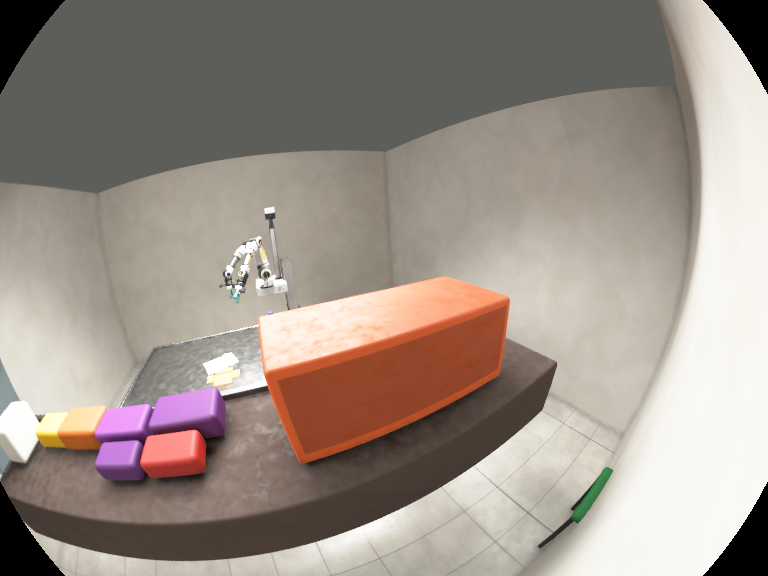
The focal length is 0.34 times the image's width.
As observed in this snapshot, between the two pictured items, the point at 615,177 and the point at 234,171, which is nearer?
the point at 615,177

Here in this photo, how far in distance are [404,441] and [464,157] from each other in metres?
2.745

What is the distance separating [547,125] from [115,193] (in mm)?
5165

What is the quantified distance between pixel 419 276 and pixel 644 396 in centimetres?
320.2

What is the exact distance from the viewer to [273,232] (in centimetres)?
207.6

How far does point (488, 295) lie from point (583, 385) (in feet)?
6.083

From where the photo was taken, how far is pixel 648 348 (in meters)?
1.148

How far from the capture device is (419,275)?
378.1 cm

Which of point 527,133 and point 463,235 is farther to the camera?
point 463,235

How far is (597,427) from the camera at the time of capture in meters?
1.478

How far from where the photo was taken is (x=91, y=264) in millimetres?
1823

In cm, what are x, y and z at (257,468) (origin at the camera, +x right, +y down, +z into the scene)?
(-36.0, 51.4, 55.1)

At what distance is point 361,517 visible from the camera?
576 millimetres

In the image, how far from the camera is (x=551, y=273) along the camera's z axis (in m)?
1.912

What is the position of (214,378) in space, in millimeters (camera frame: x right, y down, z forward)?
(-1046, 558, 1294)

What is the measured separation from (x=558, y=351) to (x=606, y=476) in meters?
1.351

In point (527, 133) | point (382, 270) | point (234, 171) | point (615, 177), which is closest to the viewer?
point (615, 177)

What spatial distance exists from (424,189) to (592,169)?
2198 millimetres

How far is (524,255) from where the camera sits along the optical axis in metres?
2.139

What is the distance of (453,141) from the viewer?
2563mm

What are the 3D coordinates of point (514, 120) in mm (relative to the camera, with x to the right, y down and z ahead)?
(1191, -1529, 1810)

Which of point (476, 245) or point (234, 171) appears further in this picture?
point (234, 171)

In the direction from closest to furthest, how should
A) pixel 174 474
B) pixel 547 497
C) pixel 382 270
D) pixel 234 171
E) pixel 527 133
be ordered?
pixel 174 474 → pixel 547 497 → pixel 527 133 → pixel 234 171 → pixel 382 270
